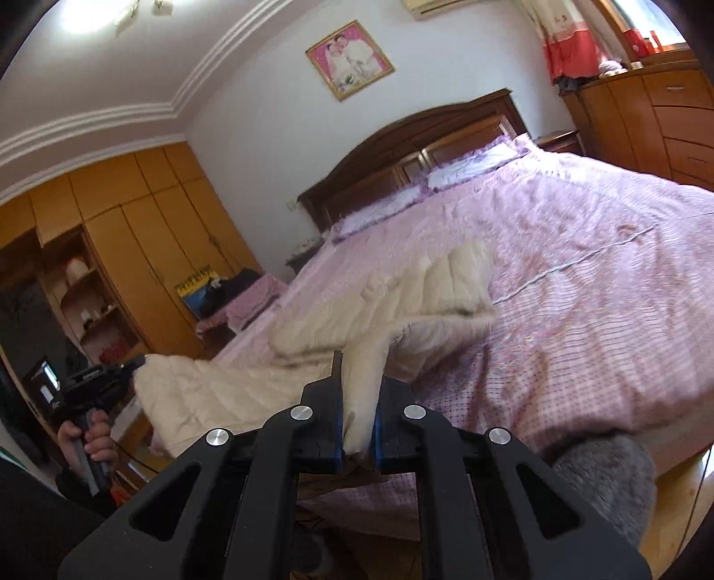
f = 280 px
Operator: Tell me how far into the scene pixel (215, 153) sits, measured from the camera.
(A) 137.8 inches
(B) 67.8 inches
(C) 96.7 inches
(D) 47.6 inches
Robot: C
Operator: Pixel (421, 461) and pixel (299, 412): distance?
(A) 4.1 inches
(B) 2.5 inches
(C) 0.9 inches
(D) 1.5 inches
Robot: D
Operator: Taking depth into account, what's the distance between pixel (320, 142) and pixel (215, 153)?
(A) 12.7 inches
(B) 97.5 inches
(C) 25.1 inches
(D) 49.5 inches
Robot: D
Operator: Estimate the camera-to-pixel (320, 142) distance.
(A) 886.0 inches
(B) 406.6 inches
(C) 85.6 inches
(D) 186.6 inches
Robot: C
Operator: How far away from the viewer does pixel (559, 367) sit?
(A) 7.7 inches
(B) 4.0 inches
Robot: A
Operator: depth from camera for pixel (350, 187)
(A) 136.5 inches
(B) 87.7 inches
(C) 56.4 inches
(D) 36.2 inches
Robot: B
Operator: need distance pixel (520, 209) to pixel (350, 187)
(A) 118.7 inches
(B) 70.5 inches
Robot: B
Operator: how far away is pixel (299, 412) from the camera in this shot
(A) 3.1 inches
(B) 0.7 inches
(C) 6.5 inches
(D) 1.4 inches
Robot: A
